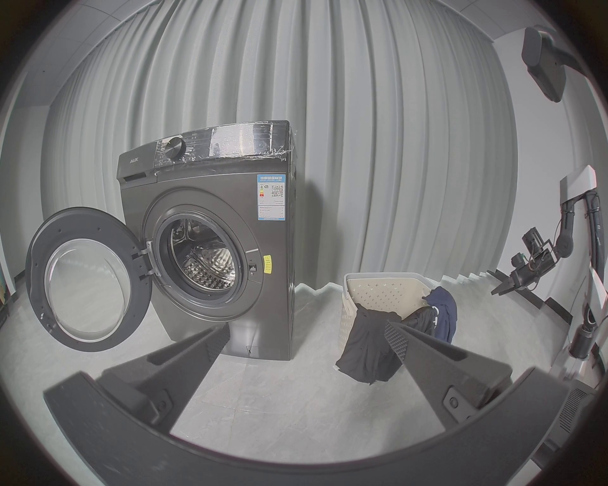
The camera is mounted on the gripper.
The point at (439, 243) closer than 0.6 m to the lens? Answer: No
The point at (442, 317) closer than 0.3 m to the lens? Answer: No
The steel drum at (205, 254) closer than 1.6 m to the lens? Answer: Yes
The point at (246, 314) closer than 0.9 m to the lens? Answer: Yes
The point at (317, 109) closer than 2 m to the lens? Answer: Yes
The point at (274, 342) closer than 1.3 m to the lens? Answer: Yes
